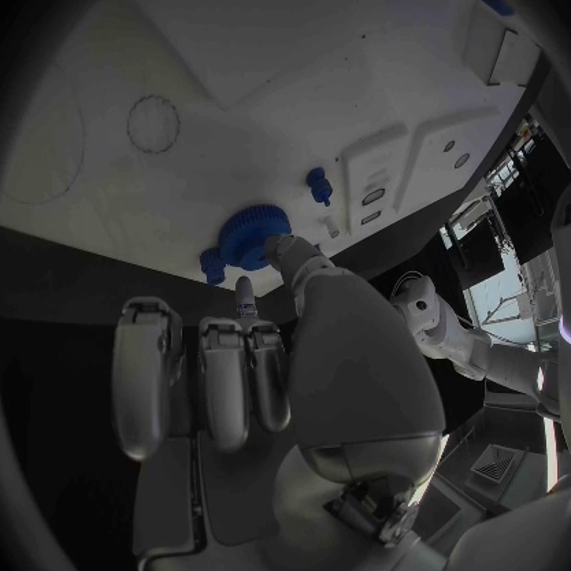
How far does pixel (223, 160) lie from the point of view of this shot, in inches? 3.4 inches.
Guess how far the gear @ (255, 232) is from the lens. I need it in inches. Looks like 5.1 inches.
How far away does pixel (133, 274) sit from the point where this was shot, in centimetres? Pixel (133, 274) sits about 12.6 centimetres away.
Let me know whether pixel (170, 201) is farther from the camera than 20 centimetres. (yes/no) No
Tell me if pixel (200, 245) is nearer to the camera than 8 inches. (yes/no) Yes
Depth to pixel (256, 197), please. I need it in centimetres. Roughly 12.0 centimetres.
